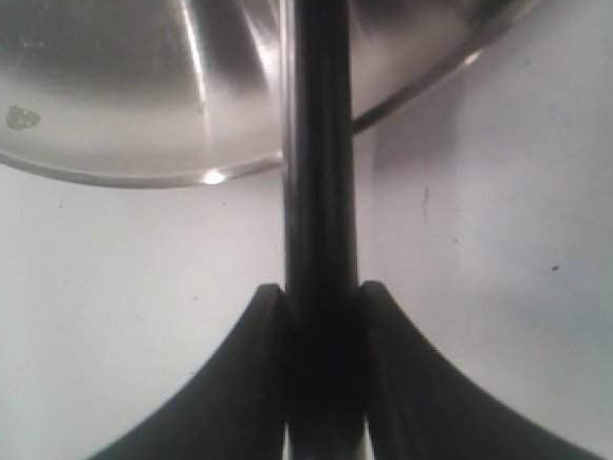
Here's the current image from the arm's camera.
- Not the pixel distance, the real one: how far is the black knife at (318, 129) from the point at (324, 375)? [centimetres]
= 4.5
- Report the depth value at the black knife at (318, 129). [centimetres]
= 9.5
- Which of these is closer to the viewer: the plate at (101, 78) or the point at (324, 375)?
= point at (324, 375)
